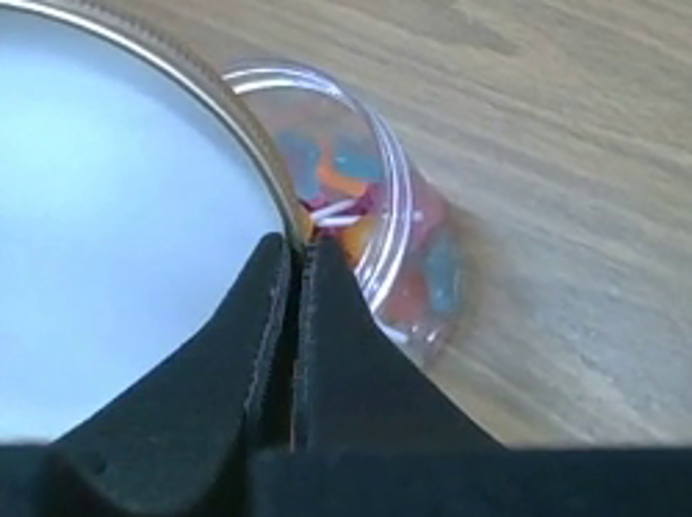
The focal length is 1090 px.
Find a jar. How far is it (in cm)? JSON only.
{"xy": [366, 194], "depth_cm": 29.3}
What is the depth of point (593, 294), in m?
0.289
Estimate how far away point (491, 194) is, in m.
0.311
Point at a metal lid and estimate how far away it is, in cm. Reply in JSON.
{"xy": [70, 186], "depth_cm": 15.3}
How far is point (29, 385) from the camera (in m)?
0.167
